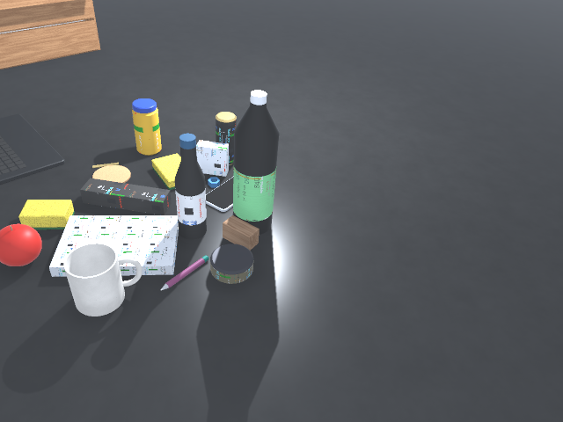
* **depth reading for the coaster at (113, 173):** 114.2 cm
* **depth reading for the block at (240, 232):** 95.0 cm
* **depth reading for the can at (231, 264):** 88.7 cm
* **depth reading for the point at (24, 231):** 85.9 cm
* **depth reading for the jar at (146, 126):** 116.6 cm
* **depth reading for the point at (92, 185):** 104.3 cm
* **more distant: the point at (530, 348) or the point at (329, 87):** the point at (329, 87)
* **the coaster at (113, 173) to the can at (231, 264) dist:** 45.4 cm
